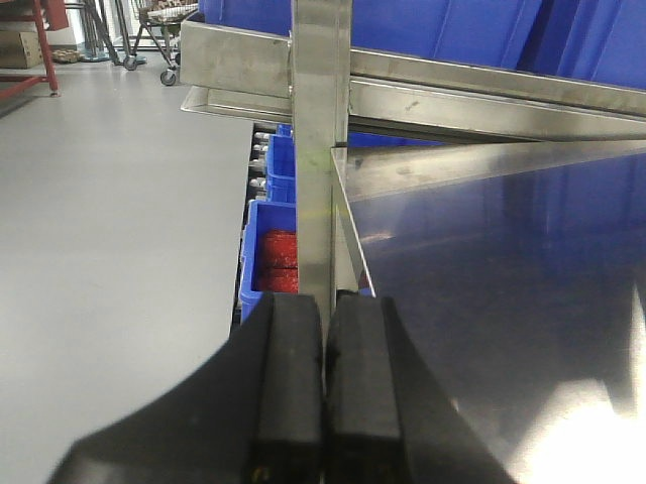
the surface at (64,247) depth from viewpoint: 164.3 cm
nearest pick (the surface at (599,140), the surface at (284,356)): The surface at (284,356)
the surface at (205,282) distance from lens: 148.2 cm
